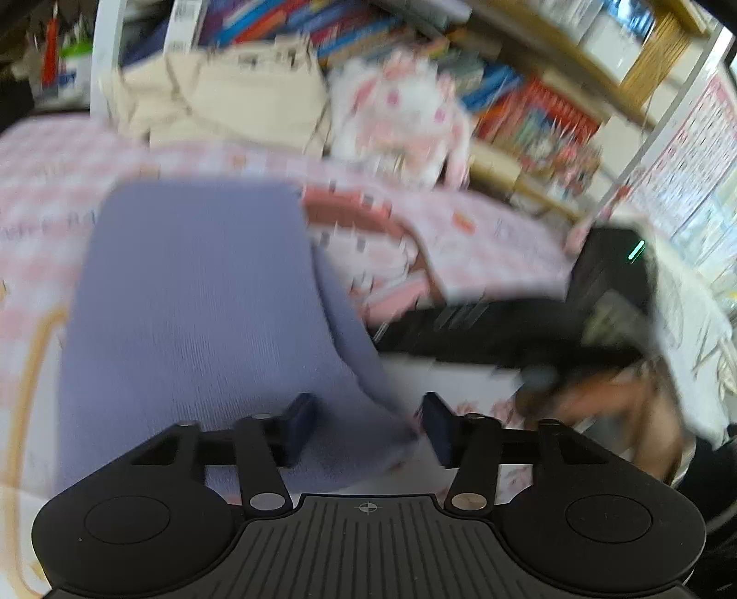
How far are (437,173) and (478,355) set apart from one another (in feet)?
1.213

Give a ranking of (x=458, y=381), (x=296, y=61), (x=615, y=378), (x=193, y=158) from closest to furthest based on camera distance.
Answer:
(x=615, y=378)
(x=458, y=381)
(x=193, y=158)
(x=296, y=61)

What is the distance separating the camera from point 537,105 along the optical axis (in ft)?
1.589

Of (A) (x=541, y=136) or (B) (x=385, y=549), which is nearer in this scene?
(B) (x=385, y=549)

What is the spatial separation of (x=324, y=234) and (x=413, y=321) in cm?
18.9

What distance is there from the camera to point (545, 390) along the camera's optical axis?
0.165 meters

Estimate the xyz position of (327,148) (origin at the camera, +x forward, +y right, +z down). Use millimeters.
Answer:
(418, -57, -226)

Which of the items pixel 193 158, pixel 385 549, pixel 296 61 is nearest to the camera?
pixel 385 549

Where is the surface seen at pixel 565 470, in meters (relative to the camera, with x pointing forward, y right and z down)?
(0.064, 0.045, 0.035)

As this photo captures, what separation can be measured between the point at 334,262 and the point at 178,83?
0.329 metres

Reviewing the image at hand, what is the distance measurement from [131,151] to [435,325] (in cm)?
39.7

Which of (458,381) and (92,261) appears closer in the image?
(92,261)

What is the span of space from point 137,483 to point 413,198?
0.447 metres

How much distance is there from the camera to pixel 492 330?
150mm

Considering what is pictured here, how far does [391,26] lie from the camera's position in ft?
1.240

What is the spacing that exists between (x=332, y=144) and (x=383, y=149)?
0.222ft

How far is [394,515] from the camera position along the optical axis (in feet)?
0.185

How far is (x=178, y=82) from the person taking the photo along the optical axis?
0.314 meters

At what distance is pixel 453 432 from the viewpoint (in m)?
0.098

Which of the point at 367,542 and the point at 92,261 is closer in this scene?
the point at 367,542

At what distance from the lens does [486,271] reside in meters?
0.398

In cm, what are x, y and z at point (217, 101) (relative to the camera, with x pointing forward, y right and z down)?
(34.7, -19.5, -27.8)

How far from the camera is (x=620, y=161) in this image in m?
0.516
